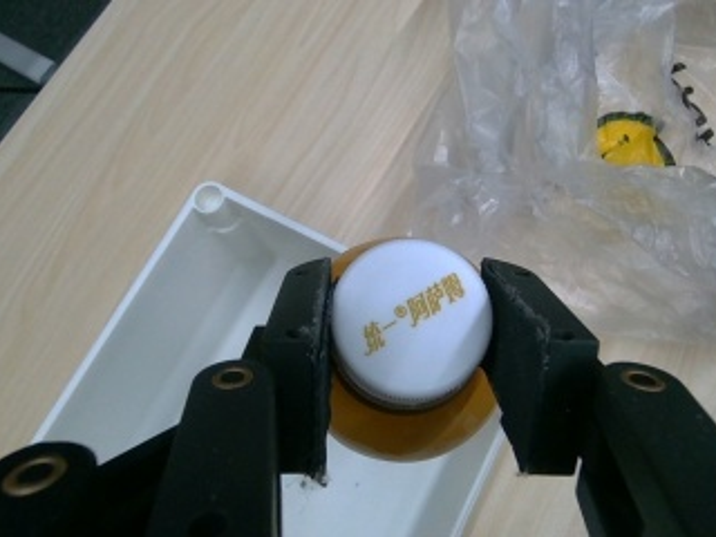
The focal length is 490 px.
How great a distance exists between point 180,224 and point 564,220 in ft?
0.78

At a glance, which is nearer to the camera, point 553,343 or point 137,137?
point 553,343

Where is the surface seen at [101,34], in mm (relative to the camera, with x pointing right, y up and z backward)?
(-218, 199, -414)

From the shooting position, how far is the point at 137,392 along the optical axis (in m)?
0.30

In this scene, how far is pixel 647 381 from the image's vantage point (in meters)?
0.07

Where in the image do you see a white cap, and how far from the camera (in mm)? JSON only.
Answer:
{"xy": [406, 325], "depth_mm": 91}

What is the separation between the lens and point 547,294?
0.09 metres

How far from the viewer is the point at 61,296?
352mm

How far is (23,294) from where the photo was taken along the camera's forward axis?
0.36 m

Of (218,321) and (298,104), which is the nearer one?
(218,321)

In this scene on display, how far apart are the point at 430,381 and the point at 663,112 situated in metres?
0.33

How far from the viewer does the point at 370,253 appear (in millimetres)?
97

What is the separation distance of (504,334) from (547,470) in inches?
0.96

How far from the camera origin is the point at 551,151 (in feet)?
0.83

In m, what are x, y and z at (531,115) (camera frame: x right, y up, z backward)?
(0.096, 0.085, -0.268)

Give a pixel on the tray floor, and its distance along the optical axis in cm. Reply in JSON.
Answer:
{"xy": [215, 278], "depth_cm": 32.0}

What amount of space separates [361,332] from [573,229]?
0.874 ft

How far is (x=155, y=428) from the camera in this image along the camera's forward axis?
31.5 cm

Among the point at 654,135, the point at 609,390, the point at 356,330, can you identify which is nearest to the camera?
the point at 609,390
